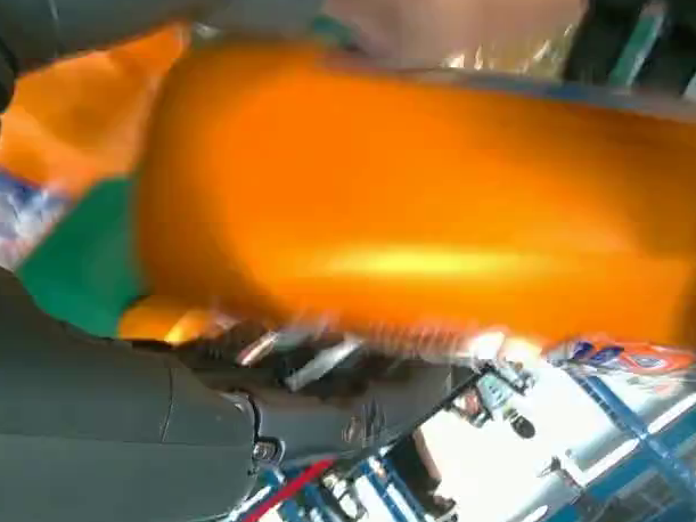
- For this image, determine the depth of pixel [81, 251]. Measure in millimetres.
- 332 millimetres.
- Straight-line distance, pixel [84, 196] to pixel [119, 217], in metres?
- 0.036 metres.
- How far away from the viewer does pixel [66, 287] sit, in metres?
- 0.350 metres.
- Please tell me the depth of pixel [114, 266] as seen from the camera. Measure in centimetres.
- 36.9 centimetres.
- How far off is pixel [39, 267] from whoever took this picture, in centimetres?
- 31.5 centimetres.
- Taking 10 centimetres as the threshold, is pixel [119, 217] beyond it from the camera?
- Yes.
